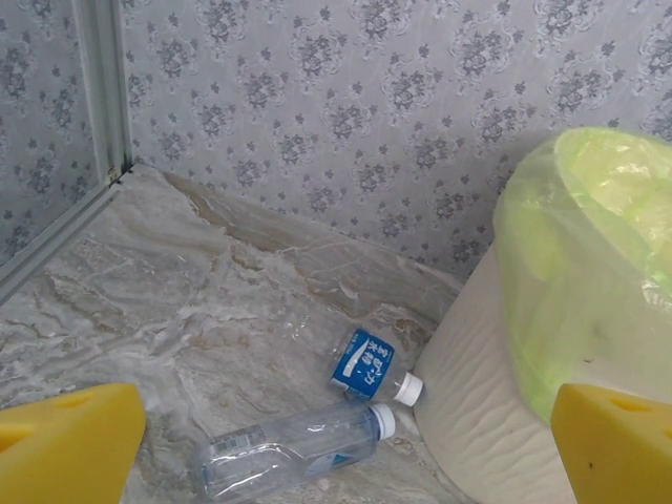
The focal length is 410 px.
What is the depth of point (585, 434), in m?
0.081
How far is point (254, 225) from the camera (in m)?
0.586
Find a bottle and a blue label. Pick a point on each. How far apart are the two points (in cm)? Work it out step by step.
Bottle: at (255, 461), depth: about 33.4 cm
Blue label: at (364, 362), depth: about 41.0 cm
Offset across the image: about 11.1 cm
Depth offset = 41.0 - 33.4 = 7.6 cm
Distance = sqrt(offset across the image^2 + depth offset^2) = sqrt(11.1^2 + 7.6^2) = 13.5 cm
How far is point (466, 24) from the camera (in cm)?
43.0
